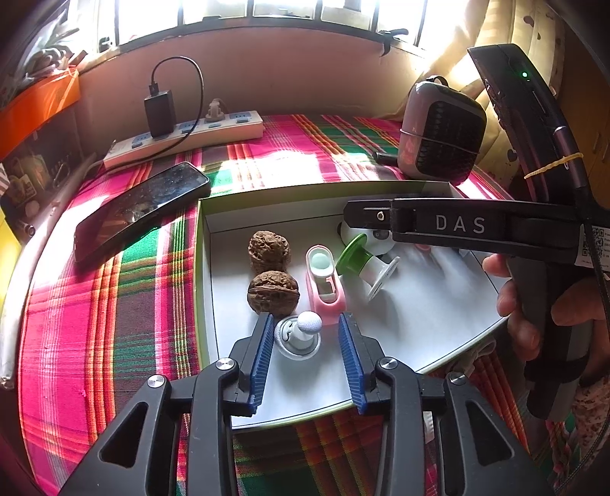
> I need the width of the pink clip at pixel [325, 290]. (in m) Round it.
around 0.02 meters
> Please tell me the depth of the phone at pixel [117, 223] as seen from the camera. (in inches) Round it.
around 7 inches
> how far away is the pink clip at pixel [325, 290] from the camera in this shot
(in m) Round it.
around 0.13 meters
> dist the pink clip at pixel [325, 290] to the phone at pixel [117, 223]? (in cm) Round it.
around 20 centimeters
